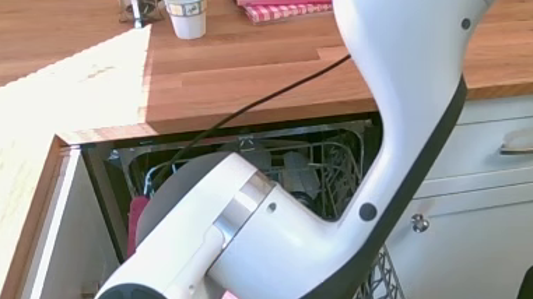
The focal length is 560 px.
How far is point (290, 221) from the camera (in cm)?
44.7
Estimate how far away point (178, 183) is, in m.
0.435
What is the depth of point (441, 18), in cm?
36.4
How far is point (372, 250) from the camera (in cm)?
43.8
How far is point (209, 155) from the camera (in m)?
0.450
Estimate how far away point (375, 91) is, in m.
0.399
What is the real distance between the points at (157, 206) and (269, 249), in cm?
9.5
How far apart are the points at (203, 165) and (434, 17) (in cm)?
20.7
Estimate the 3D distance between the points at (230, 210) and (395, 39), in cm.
17.8
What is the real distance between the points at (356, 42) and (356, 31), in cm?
0.8
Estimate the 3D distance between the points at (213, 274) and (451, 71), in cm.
24.2
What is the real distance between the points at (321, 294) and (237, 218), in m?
0.088
